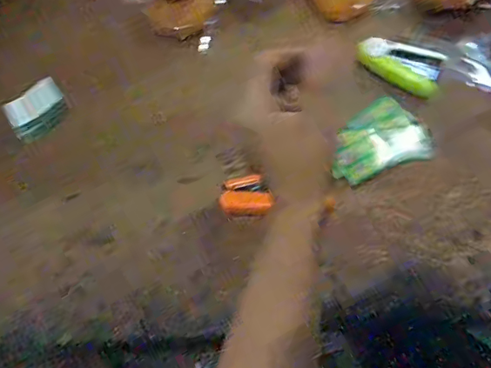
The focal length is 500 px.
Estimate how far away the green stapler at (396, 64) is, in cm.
52.9
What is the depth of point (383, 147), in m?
0.48
